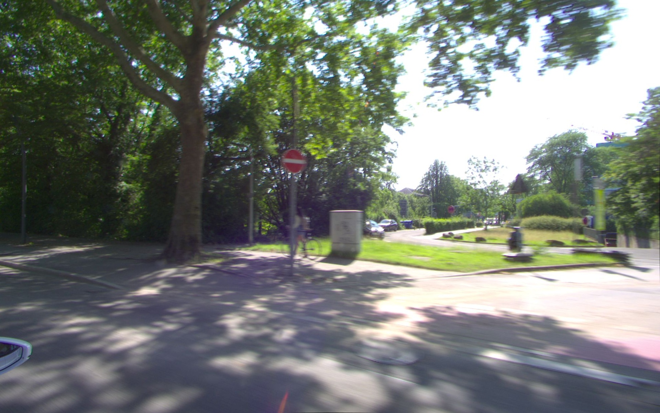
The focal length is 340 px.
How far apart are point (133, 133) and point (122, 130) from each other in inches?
133

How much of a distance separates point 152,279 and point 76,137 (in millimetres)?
18128

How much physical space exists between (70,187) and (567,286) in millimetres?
27754

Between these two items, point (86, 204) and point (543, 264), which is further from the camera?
point (86, 204)

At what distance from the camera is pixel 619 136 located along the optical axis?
18.4m

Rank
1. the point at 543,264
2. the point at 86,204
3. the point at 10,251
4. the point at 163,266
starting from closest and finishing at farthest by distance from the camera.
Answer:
the point at 163,266 → the point at 543,264 → the point at 10,251 → the point at 86,204

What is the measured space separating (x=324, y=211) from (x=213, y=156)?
7.59 meters

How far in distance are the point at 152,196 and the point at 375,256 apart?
37.1 ft

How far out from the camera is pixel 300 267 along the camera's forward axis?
946 cm

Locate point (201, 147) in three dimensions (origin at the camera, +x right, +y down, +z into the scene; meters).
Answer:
(-4.27, -2.08, 11.15)

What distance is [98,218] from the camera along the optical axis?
2121 cm

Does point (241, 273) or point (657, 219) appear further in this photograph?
point (657, 219)

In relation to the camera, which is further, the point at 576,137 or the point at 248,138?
the point at 576,137

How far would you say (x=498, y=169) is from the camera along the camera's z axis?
39779 mm

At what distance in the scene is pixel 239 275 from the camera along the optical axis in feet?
27.4

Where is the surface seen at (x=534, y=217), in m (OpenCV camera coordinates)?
(29.33, 0.64, 48.57)

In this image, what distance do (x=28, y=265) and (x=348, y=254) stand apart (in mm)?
9937

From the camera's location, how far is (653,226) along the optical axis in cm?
3182

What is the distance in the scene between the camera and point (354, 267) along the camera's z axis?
9.61 metres

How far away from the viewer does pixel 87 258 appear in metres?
11.0

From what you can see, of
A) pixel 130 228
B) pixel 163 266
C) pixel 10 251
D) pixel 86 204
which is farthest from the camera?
pixel 86 204

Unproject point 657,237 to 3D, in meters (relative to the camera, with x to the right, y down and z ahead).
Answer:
(29.09, 2.08, 30.02)

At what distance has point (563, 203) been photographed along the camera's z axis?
5296 cm
